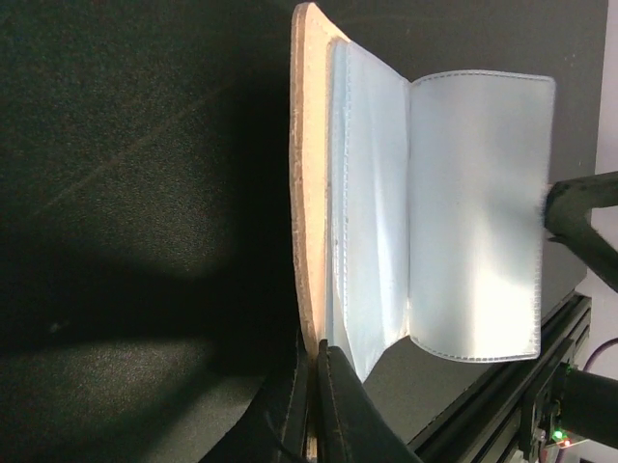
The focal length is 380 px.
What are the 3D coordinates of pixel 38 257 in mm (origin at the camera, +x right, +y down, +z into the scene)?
(-49, 4, 67)

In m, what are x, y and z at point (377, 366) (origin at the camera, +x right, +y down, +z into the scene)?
(0.027, 0.053, 0.152)

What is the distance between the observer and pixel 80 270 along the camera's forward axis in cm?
7.2

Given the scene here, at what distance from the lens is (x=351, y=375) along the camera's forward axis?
0.241ft

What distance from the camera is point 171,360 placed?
8.7 cm

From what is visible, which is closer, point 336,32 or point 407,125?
point 336,32

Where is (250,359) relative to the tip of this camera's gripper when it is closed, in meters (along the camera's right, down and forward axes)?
(-0.017, 0.001, 0.009)

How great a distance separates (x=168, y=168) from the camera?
83mm

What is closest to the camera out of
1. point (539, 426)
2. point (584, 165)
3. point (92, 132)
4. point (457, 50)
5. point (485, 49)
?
point (92, 132)

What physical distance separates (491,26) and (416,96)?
137 mm

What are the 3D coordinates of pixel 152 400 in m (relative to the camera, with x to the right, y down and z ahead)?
(-0.035, 0.037, 0.085)

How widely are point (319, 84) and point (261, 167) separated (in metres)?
0.028

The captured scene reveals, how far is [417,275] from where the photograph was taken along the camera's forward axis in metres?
0.133

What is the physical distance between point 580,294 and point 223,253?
2.289ft

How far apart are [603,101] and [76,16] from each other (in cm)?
74.0

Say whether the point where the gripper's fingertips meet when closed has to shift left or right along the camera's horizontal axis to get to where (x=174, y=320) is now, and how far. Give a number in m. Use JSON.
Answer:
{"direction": "left", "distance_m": 0.032}

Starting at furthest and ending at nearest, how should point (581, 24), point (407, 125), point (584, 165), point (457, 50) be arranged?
1. point (584, 165)
2. point (581, 24)
3. point (457, 50)
4. point (407, 125)

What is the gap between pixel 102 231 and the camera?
0.245 feet

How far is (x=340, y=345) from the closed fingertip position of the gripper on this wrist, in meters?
0.009

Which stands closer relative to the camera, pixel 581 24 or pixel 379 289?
pixel 379 289

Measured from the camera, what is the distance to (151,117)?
8.0 centimetres

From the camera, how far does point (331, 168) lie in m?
0.089

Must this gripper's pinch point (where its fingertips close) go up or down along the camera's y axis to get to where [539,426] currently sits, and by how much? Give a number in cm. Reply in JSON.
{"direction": "down", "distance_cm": 14.0}

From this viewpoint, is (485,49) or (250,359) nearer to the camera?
(250,359)

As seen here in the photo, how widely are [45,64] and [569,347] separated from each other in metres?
0.522

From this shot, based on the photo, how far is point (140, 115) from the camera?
78 mm

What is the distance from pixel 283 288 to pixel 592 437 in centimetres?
41.2
